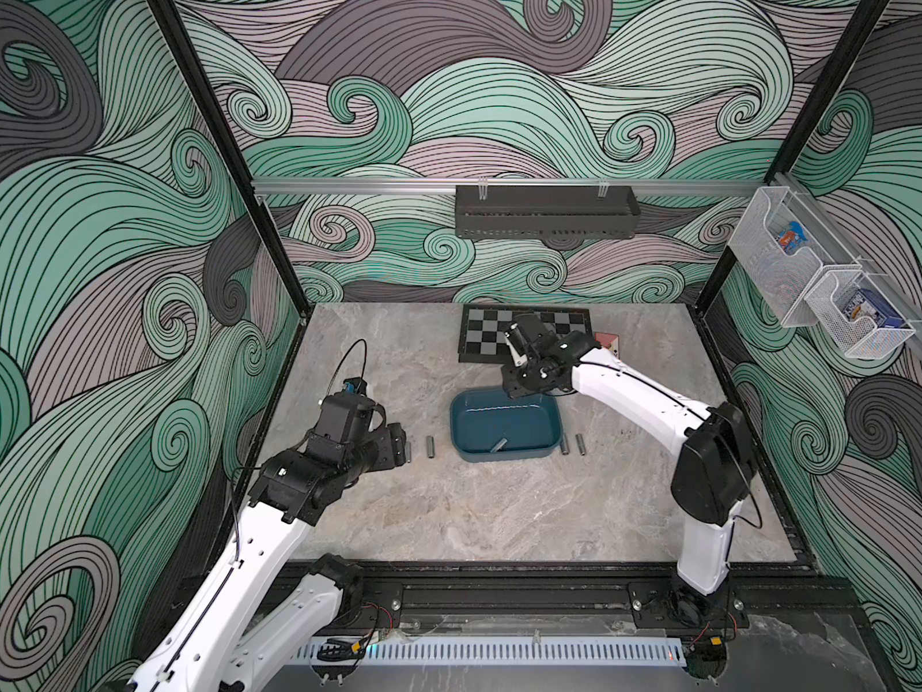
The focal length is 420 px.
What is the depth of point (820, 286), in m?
0.729
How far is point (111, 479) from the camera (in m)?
0.629
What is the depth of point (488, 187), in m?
0.947
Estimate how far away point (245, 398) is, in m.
0.986
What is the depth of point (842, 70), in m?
0.778
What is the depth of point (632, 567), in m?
0.818
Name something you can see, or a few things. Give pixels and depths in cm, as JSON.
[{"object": "black base rail frame", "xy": [775, 595], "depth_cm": 77.0}, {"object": "blue red item in bin", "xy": [794, 234], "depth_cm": 84.4}, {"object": "blue box in bin", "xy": [876, 308], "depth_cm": 65.5}, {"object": "white slotted cable duct", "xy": [576, 649], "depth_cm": 71.1}]
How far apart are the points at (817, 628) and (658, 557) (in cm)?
26.9
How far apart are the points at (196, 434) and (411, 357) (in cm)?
49.5
